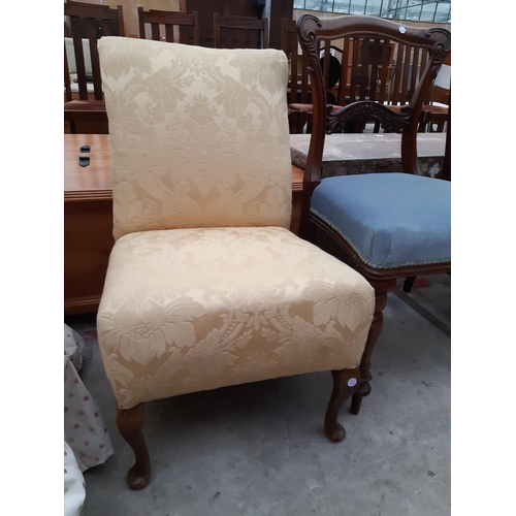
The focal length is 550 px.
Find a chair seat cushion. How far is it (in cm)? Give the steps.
Pixel: (225, 310)
Edge pixels: (97, 320), (374, 301)
Apparent size = sqrt((374 - 97)**2 + (320 - 301)**2) = 278 px
Physical size ~ 51.0 cm
Depth = focal length * physical size / apparent size = 550 * 51.0 / 278 = 100.9 cm
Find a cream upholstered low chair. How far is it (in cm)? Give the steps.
Pixel: (212, 238)
Edge pixels: (178, 46), (239, 381)
Apparent size = sqrt((239 - 178)**2 + (381 - 46)**2) = 341 px
Physical size ~ 70.0 cm
Depth = focal length * physical size / apparent size = 550 * 70.0 / 341 = 112.9 cm
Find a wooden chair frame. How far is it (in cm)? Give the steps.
Pixel: (364, 113)
Edge pixels: (355, 413), (367, 17)
Apparent size = sqrt((367 - 355)**2 + (413 - 17)**2) = 396 px
Physical size ~ 97.1 cm
Depth = focal length * physical size / apparent size = 550 * 97.1 / 396 = 134.9 cm
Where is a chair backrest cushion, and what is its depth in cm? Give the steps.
Pixel: (195, 134)
Edge pixels: (110, 37), (273, 225)
Apparent size = sqrt((273 - 110)**2 + (225 - 37)**2) = 249 px
Physical size ~ 54.2 cm
Depth = focal length * physical size / apparent size = 550 * 54.2 / 249 = 119.7 cm
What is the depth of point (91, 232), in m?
1.45
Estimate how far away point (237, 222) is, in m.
1.26
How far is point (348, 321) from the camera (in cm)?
105.1
